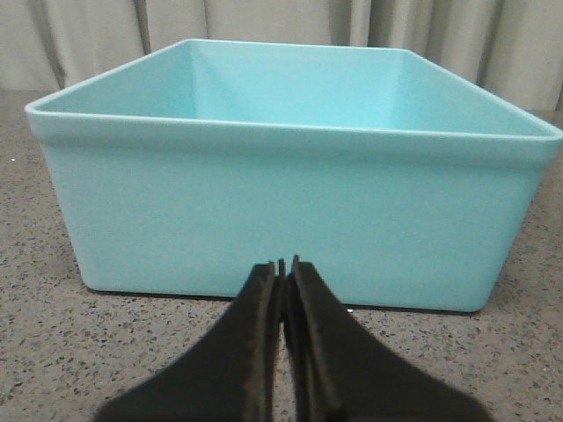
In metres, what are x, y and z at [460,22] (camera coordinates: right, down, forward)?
(0.260, -0.247, 0.635)

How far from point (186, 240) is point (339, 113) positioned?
319 millimetres

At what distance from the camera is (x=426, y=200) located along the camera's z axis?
197 millimetres

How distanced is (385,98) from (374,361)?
439 millimetres

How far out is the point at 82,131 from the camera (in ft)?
0.606

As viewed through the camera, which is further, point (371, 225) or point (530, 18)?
point (530, 18)

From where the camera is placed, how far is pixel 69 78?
662 mm

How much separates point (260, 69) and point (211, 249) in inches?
11.92

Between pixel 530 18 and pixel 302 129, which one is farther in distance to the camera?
pixel 530 18

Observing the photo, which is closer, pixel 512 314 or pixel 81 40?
pixel 512 314

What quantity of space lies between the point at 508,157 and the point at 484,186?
1.6 cm

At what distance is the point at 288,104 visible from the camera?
48.8 cm

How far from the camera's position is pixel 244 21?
633 mm

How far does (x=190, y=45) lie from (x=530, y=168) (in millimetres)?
370

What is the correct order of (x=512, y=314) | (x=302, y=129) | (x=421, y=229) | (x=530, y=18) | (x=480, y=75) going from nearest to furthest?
1. (x=302, y=129)
2. (x=421, y=229)
3. (x=512, y=314)
4. (x=530, y=18)
5. (x=480, y=75)

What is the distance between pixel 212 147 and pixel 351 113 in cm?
32.8

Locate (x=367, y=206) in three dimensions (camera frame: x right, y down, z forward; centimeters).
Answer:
(3.9, 0.7, 20.0)

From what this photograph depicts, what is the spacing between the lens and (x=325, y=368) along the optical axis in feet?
0.225

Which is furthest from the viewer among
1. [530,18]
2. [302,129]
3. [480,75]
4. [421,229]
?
[480,75]

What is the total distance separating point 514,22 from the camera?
0.647 metres

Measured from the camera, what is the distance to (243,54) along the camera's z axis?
0.465m

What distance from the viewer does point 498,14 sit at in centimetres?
65.2

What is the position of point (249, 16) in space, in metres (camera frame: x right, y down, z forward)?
(-0.048, -0.254, 0.630)
